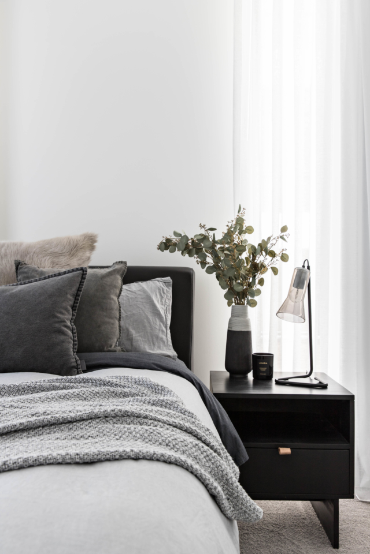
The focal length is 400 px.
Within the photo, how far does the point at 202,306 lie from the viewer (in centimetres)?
221

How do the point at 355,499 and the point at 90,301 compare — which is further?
the point at 355,499

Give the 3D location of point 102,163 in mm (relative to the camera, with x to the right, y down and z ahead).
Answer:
(-474, -649, 2279)

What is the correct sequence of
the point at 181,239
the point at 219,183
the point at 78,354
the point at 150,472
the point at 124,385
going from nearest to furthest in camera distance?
the point at 150,472
the point at 124,385
the point at 78,354
the point at 181,239
the point at 219,183

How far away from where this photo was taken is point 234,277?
1824 mm

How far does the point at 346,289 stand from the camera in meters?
1.98

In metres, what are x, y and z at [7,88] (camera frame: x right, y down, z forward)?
(-1.06, -1.12, 2.37)

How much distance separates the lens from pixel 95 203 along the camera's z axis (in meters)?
2.28

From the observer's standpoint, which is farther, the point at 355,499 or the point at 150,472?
the point at 355,499

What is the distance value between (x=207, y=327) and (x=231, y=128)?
1.13 meters

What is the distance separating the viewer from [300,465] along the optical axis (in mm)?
1552

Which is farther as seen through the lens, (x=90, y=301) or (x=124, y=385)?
(x=90, y=301)

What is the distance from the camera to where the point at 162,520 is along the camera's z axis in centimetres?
53

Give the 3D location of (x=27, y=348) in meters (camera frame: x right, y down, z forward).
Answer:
(-0.52, 0.24, 1.31)

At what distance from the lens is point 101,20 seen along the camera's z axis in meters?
2.27

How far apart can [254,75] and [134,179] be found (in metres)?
0.84

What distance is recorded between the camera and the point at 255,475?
1560mm

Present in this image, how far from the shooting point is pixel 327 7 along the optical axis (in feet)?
6.67

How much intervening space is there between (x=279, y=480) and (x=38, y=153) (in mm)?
2099

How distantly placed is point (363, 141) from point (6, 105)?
2.02 m

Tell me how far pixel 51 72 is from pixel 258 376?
2.04 m

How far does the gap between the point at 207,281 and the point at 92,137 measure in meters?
1.06

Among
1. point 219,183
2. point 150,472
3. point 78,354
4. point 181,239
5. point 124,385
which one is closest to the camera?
point 150,472
